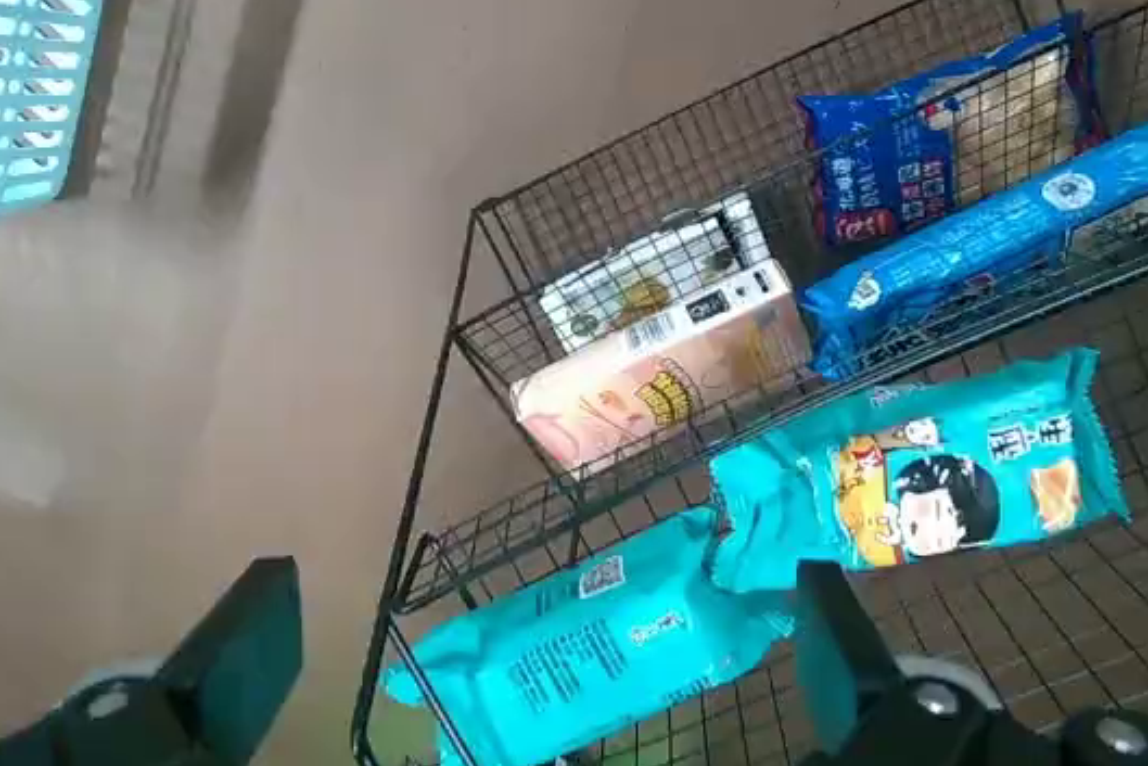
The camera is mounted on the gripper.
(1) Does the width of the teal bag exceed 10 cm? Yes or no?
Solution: No
